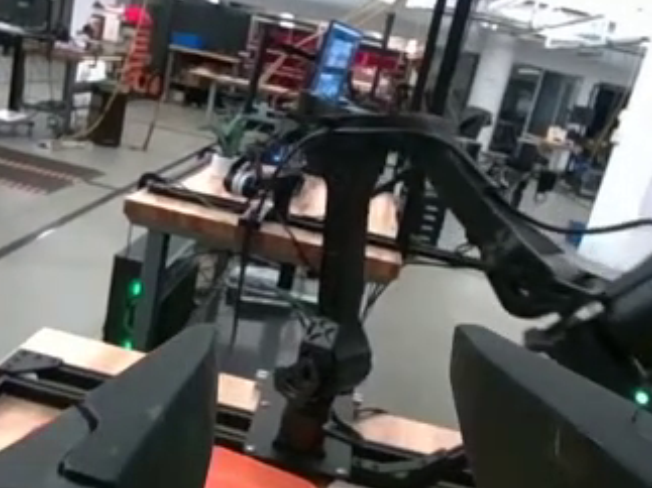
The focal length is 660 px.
From where this photo was taken, how far away is the point at [85, 257]? A rough figure will do.
The camera is 361 cm from the point at [85, 257].
From where this photo was taken, how far away is the point at [35, 400]? A rough figure will do.
The camera is 77 cm from the point at [35, 400].
From where this photo was taken, how far away is the point at [136, 341]? A rough figure will do.
The camera is 213 cm from the point at [136, 341].
From where this photo was taken, how far away is the point at [128, 1]? A rough figure will do.
The camera is 540 cm from the point at [128, 1].
From where this photo was taken, how far away is the point at [156, 204]? A rough figure will do.
The camera is 181 cm from the point at [156, 204].
From where this photo was taken, how far away is the point at [344, 47]? A rough figure will do.
The camera is 325 cm from the point at [344, 47].
I'd like the distance from the camera to the point at [396, 150]. A rough figure will do.
Depth: 70 cm.
What is the direct line distance between the point at [136, 341] and the point at [344, 47]? A rough figure will do.
~186 cm
